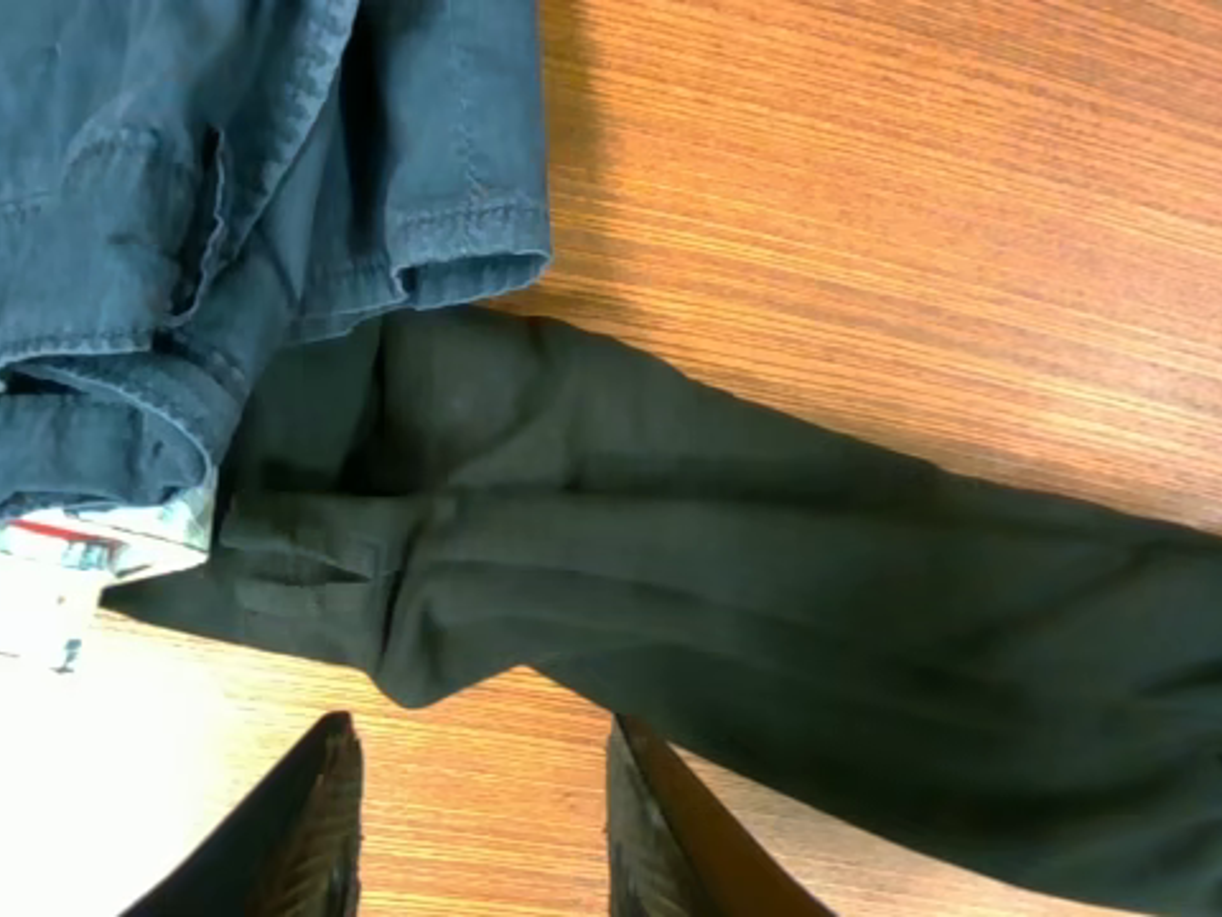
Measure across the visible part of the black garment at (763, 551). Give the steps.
Real size ≈ 12.3 cm
Opposite edges: (705, 751), (801, 424)
Size in the image = √((801 − 705)² + (751 − 424)²) = 341 px
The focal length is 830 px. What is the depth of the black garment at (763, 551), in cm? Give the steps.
Distance = focal length × real size / size in the image = 830 × 12.3 / 341 = 29.9 cm
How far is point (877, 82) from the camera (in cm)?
28.1
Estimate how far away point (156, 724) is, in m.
0.282
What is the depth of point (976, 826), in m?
0.310
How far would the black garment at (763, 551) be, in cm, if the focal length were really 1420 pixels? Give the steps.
Distance = focal length × real size / size in the image = 1420 × 12.3 / 341 = 51.2 cm
